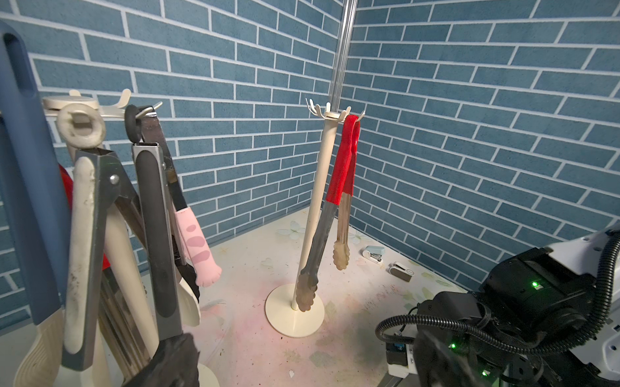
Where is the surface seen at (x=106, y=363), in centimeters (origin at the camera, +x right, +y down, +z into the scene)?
(-15.7, 12.2, 15.6)

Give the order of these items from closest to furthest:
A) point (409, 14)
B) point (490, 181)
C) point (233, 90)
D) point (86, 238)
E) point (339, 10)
point (86, 238), point (233, 90), point (490, 181), point (409, 14), point (339, 10)

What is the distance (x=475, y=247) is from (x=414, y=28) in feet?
2.111

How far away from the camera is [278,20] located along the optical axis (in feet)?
2.001

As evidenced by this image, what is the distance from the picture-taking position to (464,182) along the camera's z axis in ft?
2.237

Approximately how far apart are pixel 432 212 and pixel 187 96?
77.5 cm

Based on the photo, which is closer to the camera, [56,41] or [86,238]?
[86,238]

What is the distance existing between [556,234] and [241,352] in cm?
80.1

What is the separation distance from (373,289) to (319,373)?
0.270 m

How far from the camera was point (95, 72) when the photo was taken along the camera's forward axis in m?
0.381

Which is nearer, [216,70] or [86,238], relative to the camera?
[86,238]

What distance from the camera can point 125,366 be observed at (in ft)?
0.639

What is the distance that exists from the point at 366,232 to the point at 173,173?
84.1 centimetres

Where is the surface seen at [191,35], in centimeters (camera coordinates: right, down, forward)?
(-24.4, -30.4, 47.0)

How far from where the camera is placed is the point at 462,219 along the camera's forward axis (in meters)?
0.703

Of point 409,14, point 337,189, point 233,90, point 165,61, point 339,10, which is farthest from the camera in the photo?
point 339,10

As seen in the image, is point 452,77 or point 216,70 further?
point 452,77

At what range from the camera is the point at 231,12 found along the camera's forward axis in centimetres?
51.4

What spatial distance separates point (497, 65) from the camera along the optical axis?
0.591 metres

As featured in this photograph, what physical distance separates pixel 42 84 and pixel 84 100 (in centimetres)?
35.4

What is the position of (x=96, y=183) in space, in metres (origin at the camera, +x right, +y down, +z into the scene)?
(-0.126, -0.006, 0.127)

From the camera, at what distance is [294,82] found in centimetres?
72.2

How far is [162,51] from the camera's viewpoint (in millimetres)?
440
